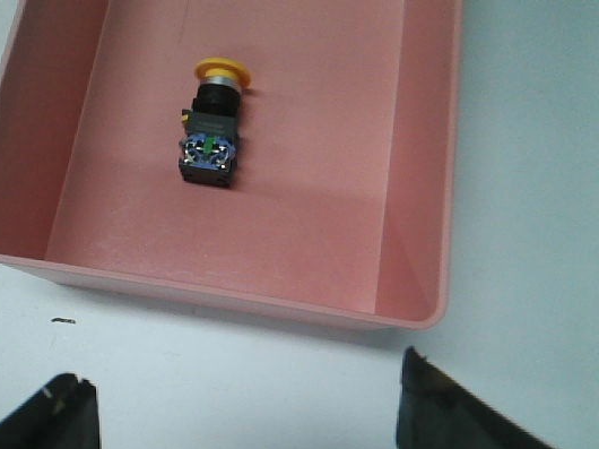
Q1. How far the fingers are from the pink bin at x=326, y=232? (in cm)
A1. 26.5 centimetres

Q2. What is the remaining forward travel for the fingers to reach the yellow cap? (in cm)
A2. 28.7 centimetres

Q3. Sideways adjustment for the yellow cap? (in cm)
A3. left 2.0 centimetres

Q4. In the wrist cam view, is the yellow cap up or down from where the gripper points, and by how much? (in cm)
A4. up 6.0 centimetres

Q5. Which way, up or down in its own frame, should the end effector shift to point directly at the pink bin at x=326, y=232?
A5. down

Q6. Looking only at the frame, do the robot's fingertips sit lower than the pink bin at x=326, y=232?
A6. yes

